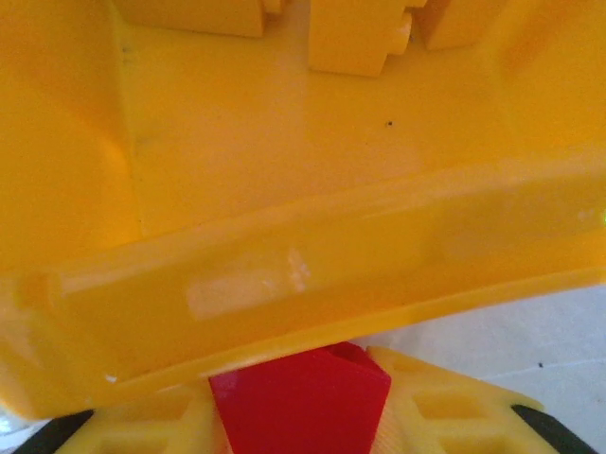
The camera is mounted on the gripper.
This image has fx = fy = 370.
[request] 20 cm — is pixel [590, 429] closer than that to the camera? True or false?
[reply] True
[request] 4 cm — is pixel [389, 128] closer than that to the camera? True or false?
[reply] False
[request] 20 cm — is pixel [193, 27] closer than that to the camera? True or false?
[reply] True
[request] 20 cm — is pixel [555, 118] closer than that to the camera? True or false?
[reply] True
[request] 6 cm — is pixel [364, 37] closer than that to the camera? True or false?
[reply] False
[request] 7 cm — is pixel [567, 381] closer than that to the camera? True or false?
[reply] False
